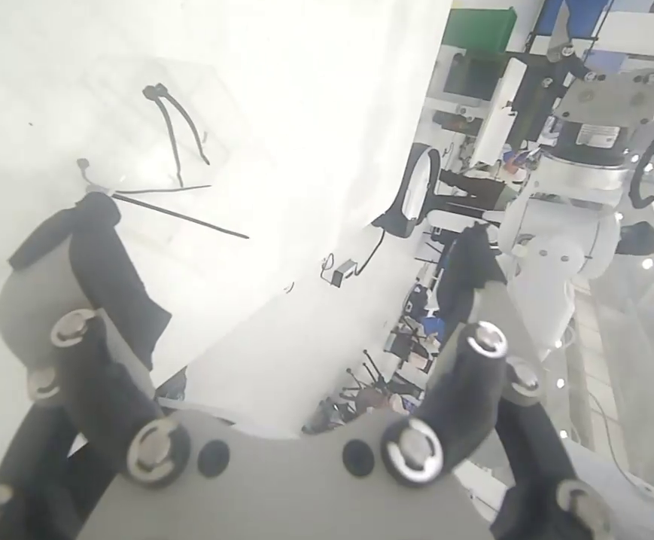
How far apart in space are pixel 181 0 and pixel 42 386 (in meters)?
0.197

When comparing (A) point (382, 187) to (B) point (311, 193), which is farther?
(A) point (382, 187)

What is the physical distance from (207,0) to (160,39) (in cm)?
4.1

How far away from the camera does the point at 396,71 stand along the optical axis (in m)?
0.447

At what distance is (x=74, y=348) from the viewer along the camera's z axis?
0.232 ft

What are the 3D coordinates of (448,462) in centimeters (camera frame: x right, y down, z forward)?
(2.1, 3.4, 7.0)

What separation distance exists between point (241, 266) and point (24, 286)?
0.815 ft

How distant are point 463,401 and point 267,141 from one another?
0.841 ft

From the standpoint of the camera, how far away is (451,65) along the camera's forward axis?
257.9 centimetres

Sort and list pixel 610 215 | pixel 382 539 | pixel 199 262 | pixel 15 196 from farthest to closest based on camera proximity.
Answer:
1. pixel 610 215
2. pixel 199 262
3. pixel 15 196
4. pixel 382 539

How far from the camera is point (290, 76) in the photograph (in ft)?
0.874

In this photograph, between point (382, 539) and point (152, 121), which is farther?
point (152, 121)

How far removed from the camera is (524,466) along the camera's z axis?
0.276 feet

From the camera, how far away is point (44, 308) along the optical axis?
78mm

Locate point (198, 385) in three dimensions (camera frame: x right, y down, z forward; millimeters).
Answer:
(-622, 527, 1639)

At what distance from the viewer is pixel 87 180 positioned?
16.3 cm

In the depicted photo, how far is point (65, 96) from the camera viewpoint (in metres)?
0.136

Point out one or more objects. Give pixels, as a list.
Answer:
- zip ties (174, 145)
